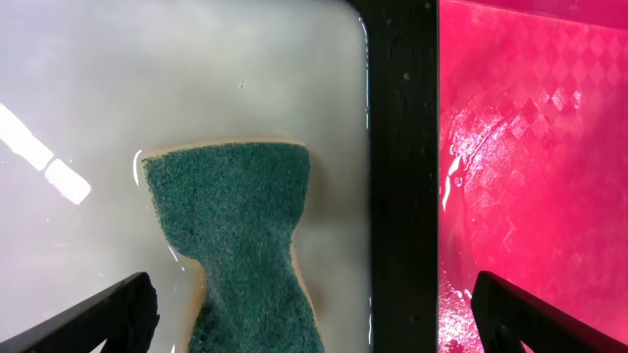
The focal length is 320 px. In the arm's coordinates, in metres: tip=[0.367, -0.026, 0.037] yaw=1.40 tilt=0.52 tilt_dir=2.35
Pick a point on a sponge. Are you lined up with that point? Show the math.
Sponge: at (228, 187)
Spot straight below the gripper: (291, 265)
Offset right in the image ≈ -0.022 m
Offset up in the image ≈ 0.030 m
Image right, in the arm's axes = (cos(yaw), sin(yaw)) = (cos(1.40), sin(1.40)) = (0.170, 0.985)
Image up, in the arm's axes = (-sin(yaw), cos(yaw)) = (-0.985, 0.170)
Move = offset right · image right + offset up · image up = -0.022 · (0.170, 0.985) + 0.030 · (-0.985, 0.170) = (-0.033, -0.017) m
Goal = tip + move = (0.367, -0.026) + (-0.033, -0.017) = (0.334, -0.043) m
Length of the move = √((-0.033)² + (-0.017)²) = 0.037 m
Lined up (within 0.02 m)? 0.037 ≥ 0.02, so no
